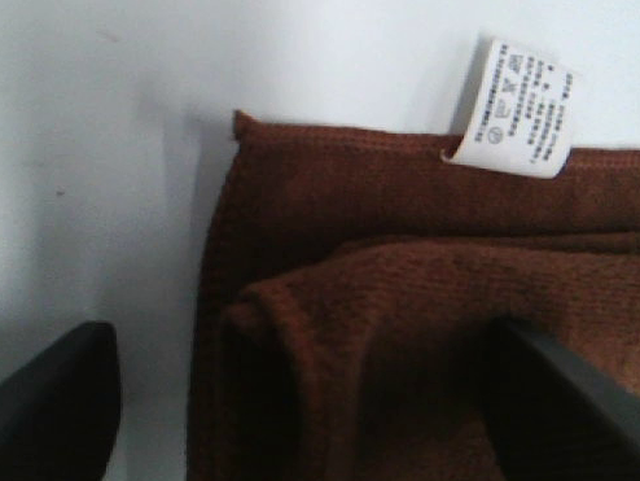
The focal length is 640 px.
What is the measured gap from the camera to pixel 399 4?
5.64 inches

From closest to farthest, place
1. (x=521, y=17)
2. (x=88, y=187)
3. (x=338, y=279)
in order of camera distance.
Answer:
(x=338, y=279) → (x=88, y=187) → (x=521, y=17)

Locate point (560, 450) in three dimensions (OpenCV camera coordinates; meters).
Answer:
(0.034, 0.030, 0.096)

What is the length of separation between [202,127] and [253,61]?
0.018 m

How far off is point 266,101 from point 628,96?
0.099 metres

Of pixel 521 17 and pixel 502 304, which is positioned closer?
pixel 502 304

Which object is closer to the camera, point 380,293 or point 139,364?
point 380,293

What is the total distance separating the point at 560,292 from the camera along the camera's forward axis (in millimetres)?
126

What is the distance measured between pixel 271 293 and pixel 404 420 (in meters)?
0.036

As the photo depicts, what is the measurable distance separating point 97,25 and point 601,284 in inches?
4.39

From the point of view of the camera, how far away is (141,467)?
130 millimetres

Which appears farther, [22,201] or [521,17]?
[521,17]

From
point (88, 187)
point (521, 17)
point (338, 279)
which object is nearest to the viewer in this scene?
point (338, 279)

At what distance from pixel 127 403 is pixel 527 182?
101 mm

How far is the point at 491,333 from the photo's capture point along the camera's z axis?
0.119 m

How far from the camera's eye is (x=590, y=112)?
0.165m

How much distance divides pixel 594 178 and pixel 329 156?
70mm

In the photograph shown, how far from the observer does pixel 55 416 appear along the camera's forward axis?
0.304 feet

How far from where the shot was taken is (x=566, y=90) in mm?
141

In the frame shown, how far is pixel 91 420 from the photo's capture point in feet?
0.349

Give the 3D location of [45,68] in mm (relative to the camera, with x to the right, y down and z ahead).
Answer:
(-51, -32, 117)

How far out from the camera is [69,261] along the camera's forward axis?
0.122 meters

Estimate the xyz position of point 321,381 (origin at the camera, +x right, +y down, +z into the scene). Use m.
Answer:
(0.000, 0.020, 0.093)
